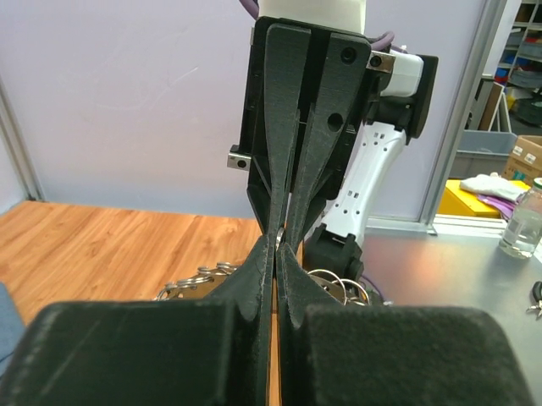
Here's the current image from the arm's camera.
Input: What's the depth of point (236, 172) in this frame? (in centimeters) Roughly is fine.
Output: 81 cm
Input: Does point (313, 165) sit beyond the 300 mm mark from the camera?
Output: no
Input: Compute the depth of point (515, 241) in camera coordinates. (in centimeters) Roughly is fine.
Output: 70 cm
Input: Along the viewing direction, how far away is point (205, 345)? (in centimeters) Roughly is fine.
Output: 3 cm
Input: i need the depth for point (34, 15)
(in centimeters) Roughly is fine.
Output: 67 cm
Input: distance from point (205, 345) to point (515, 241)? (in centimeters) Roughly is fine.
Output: 84 cm
